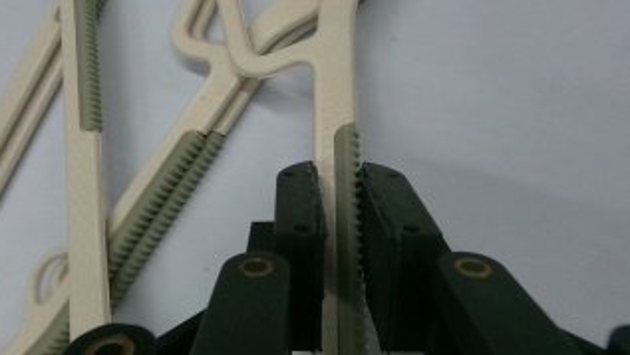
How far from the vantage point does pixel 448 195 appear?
0.367 feet

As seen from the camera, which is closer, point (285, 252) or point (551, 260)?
point (285, 252)

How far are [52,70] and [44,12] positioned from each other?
34 millimetres

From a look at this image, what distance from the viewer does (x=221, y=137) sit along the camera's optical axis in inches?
5.10

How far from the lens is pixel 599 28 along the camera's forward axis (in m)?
0.114

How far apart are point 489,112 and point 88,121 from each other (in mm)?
116

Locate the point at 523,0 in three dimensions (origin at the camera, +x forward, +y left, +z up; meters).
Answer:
(0.121, -0.058, 0.049)

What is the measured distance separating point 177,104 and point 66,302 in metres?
0.068

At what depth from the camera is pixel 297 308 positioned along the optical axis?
0.078 meters

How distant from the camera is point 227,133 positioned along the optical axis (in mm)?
131

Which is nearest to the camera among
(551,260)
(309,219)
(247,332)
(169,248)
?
(247,332)

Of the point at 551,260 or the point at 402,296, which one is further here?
the point at 551,260

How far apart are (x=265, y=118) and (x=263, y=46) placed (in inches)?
0.87

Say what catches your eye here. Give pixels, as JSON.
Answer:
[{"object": "cream hanger", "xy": [336, 84]}]

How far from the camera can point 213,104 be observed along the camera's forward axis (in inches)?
5.04

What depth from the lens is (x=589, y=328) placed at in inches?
3.82

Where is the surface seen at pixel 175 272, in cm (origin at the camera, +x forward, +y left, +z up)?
(12.4, 4.0, -2.8)

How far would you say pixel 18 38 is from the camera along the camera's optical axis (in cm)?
16.7
